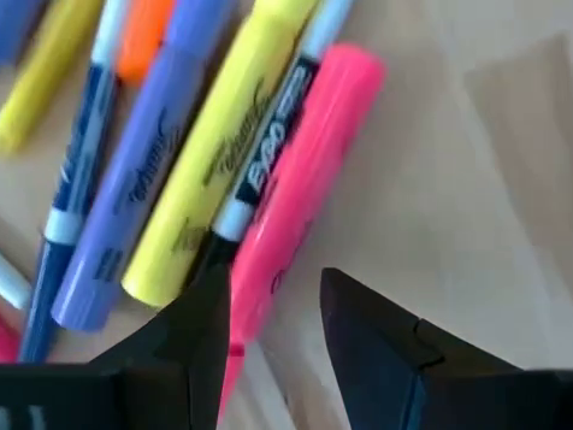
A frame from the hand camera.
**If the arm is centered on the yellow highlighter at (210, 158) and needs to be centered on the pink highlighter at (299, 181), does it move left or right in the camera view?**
right

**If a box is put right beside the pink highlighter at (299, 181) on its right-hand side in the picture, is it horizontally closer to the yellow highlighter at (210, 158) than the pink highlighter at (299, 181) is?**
no

